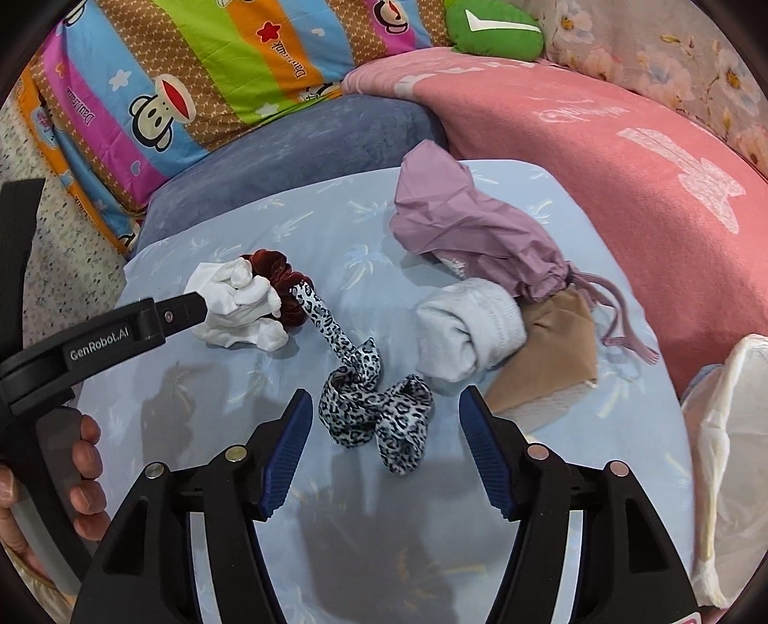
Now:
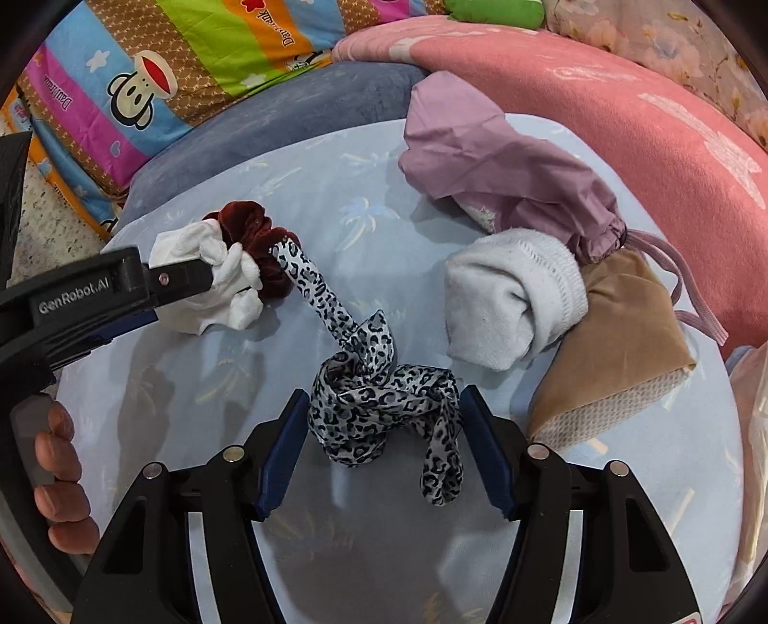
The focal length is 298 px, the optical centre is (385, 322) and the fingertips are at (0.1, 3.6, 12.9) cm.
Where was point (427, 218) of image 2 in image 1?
[413, 264]
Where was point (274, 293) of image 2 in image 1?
[292, 322]
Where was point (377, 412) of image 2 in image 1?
[364, 408]
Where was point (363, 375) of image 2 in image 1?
[358, 382]
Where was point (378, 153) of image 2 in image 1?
[378, 203]
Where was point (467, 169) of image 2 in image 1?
[438, 234]
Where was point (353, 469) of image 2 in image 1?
[350, 449]
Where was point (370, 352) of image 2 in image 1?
[363, 367]
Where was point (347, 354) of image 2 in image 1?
[347, 367]
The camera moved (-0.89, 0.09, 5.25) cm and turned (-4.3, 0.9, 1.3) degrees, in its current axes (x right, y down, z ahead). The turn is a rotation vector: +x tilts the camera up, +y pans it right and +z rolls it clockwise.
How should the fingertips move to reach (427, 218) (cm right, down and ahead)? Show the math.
In image 1: (413, 264)
Lens distortion: too large to triangulate
Estimated depth ≈ 17.7 cm
Right of the camera ≈ 2.6 cm
Down from the camera ≈ -6.5 cm
Offset = (right, down, depth) − fingertips = (2.6, -6.5, 17.7) − (0.1, 3.6, 12.9) = (2.5, -10.1, 4.8) cm
Between the fingers? no
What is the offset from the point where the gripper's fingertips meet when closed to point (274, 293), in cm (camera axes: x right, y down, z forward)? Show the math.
In image 1: (292, 322)
Lens distortion: too large to triangulate
Estimated depth ≈ 16.2 cm
Right of the camera ≈ -6.4 cm
Down from the camera ≈ -1.7 cm
Offset = (right, down, depth) − fingertips = (-6.4, -1.7, 16.2) − (0.1, 3.6, 12.9) = (-6.5, -5.3, 3.3) cm
Between the fingers? no
